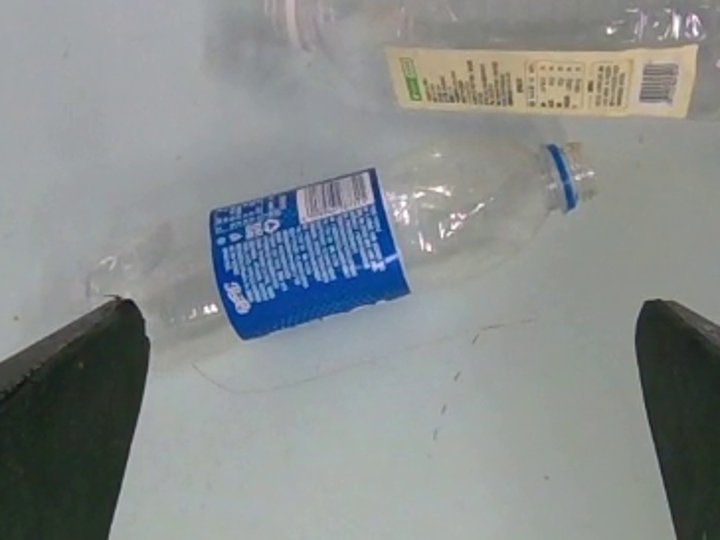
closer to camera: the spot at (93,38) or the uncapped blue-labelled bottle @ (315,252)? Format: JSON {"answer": "uncapped blue-labelled bottle @ (315,252)"}
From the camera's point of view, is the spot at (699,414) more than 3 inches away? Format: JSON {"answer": true}
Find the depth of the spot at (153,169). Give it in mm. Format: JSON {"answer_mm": 456}
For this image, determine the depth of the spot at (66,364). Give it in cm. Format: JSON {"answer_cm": 11.9}
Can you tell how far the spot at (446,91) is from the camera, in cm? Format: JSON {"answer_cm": 40.3}
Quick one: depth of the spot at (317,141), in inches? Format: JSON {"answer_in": 17.4}
